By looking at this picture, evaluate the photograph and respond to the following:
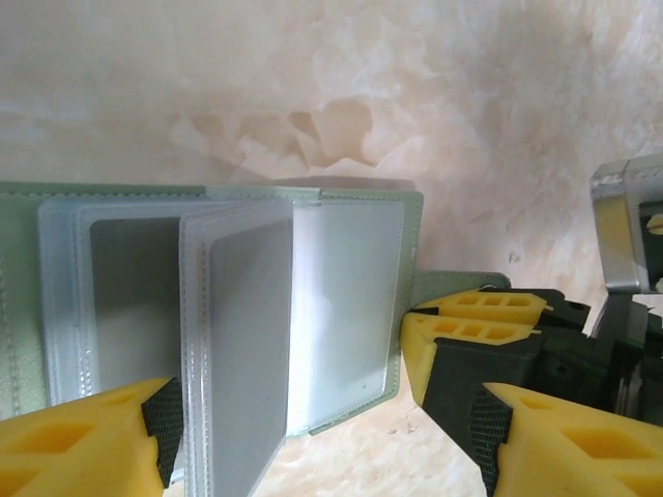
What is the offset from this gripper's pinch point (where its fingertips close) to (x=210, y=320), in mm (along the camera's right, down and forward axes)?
(-29, -17, 7)

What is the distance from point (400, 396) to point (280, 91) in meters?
0.162

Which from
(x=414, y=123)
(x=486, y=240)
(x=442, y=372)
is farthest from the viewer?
(x=486, y=240)

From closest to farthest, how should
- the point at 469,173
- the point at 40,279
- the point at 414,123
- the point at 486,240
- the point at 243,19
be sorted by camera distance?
1. the point at 40,279
2. the point at 243,19
3. the point at 414,123
4. the point at 469,173
5. the point at 486,240

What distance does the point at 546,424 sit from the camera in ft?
0.228

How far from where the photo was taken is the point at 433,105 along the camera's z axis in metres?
0.191

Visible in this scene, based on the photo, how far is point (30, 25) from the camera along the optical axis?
0.100 metres

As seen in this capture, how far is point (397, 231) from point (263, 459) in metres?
0.106

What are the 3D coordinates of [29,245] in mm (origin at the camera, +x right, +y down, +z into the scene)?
(-78, -2, 107)

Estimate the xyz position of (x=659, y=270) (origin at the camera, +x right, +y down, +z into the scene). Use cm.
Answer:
(10.1, 0.6, 12.2)

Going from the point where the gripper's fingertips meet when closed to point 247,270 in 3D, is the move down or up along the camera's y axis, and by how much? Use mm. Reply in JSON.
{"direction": "up", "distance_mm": 29}

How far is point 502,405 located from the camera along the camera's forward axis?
7.9cm

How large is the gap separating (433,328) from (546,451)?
114 mm

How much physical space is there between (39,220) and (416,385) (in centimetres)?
15.1

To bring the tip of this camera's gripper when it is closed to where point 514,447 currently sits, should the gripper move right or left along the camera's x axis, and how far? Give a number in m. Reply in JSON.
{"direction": "right", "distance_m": 0.035}

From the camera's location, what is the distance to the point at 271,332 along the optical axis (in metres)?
0.137

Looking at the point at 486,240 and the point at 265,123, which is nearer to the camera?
the point at 265,123

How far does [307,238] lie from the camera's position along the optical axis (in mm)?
153

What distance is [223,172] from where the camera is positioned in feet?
0.449

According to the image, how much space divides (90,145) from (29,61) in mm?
23

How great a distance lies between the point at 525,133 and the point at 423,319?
138 mm

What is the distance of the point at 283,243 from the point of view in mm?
140

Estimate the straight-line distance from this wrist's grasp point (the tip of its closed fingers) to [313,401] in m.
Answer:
0.082

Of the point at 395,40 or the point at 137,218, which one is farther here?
the point at 395,40

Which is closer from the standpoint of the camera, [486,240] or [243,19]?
[243,19]

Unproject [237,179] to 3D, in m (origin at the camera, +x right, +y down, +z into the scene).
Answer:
(-0.030, -0.025, 0.140)

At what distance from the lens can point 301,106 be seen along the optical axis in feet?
0.492
